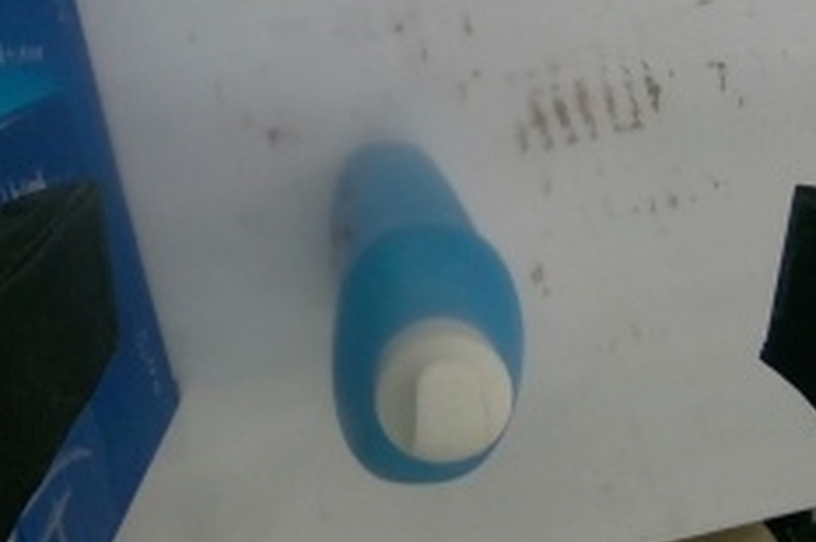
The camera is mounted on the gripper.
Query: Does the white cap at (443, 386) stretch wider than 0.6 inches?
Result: Yes
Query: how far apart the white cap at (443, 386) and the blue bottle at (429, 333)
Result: Around 0.6 inches
